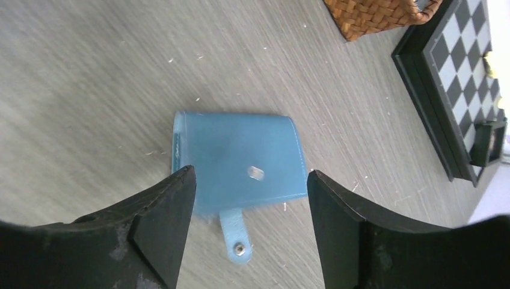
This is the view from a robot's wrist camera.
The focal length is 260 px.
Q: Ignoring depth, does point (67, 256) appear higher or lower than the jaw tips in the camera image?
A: In the camera image, point (67, 256) appears lower than the jaw tips.
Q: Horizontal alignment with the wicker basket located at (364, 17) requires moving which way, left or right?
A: I'm going with right.
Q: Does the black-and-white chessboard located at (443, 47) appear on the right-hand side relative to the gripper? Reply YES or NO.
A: YES
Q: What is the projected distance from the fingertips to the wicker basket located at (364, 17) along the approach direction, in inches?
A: The wicker basket located at (364, 17): 6.7 inches.
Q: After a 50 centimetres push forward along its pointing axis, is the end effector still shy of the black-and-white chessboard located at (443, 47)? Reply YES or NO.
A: NO
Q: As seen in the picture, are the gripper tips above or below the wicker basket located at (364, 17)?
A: The gripper tips appear below the wicker basket located at (364, 17) in the picture.
